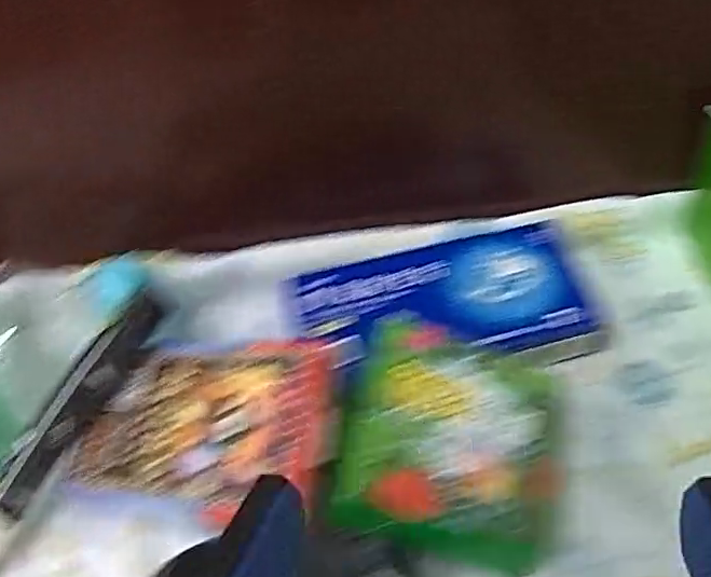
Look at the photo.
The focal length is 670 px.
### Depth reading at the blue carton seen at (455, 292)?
approx. 22.0 cm

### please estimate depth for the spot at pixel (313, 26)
approx. 19.1 cm

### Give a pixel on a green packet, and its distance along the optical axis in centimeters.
(455, 454), 16.6 cm

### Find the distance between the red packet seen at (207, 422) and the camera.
approx. 18.3 cm

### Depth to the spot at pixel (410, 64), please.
approx. 20.4 cm

